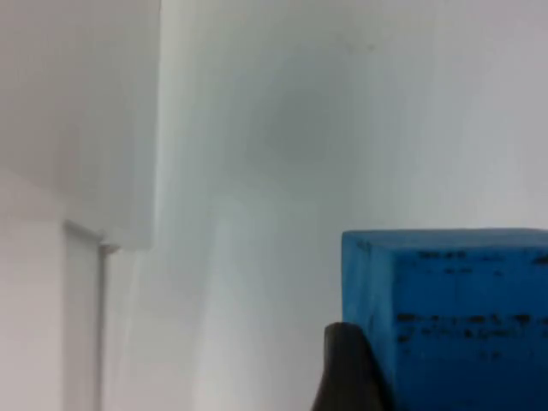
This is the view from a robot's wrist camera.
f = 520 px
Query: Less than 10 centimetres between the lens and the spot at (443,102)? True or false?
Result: false
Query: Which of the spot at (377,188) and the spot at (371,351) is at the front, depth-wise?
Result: the spot at (371,351)
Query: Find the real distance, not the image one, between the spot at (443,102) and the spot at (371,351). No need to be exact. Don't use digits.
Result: twenty-eight centimetres
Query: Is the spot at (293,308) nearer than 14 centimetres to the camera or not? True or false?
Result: false
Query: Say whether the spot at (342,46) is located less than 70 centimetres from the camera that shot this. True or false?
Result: true
